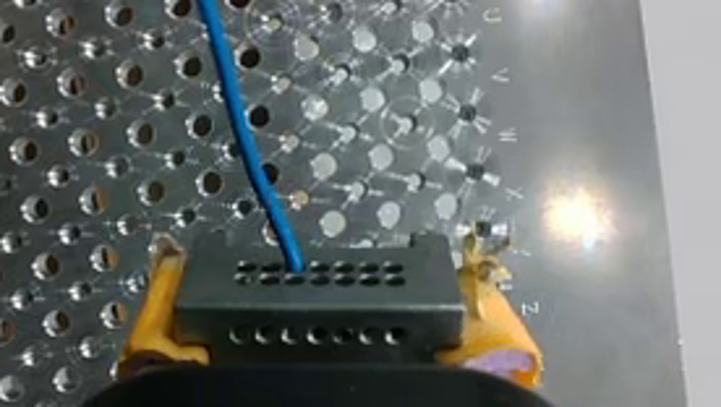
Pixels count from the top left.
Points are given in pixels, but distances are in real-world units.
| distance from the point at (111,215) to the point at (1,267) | 43 millimeters. |
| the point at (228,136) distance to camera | 282 millimeters. |
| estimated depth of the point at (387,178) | 287 millimeters. |
